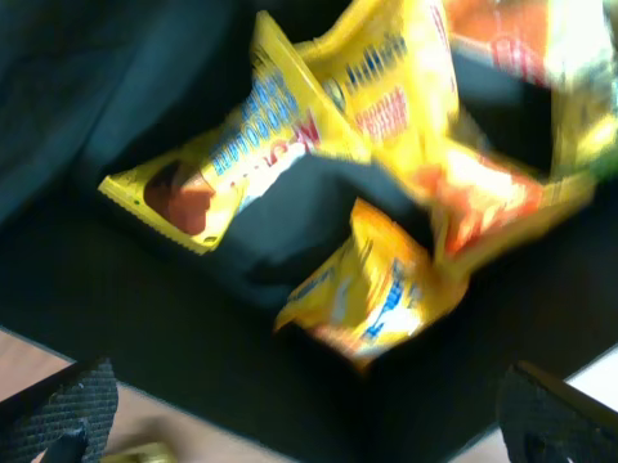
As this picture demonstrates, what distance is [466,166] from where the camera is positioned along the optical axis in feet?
0.454

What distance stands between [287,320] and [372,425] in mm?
61

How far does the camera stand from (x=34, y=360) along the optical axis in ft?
0.768

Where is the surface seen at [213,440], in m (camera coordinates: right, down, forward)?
(-0.062, 0.135, 0.268)

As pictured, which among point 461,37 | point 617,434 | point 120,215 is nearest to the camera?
point 617,434

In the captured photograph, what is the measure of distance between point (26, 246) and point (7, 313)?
31 mm

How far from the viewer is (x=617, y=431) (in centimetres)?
6.3

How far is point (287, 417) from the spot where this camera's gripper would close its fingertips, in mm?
89

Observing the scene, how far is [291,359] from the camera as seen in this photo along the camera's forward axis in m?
0.202

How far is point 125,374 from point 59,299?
0.114 feet

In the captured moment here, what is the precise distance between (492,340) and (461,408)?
0.096 feet

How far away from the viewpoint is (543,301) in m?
0.158

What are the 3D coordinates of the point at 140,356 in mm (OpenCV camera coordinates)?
(-59, 44, 146)

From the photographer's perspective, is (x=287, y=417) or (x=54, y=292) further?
(x=287, y=417)

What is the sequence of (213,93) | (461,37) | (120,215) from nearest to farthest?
(461,37)
(213,93)
(120,215)

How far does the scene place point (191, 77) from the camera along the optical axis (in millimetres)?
164

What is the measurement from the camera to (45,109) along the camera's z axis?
0.124 metres

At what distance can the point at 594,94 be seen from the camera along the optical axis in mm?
128

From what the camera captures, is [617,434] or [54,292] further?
[54,292]

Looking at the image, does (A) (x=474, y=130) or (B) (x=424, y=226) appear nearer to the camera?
(A) (x=474, y=130)

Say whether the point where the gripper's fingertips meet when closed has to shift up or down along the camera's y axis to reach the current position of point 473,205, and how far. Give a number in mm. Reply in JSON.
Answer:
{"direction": "up", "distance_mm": 43}

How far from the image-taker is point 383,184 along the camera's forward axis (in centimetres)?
18.6

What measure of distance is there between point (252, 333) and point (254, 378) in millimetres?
26

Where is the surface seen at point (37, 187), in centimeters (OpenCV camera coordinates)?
(-10.1, -1.7, 15.4)

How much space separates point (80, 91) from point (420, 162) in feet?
0.388

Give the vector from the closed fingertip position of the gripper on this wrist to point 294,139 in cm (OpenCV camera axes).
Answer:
(-0.3, -6.3, 3.7)

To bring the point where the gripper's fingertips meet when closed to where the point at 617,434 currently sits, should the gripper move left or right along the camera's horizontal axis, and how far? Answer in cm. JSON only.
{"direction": "right", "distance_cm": 4.8}
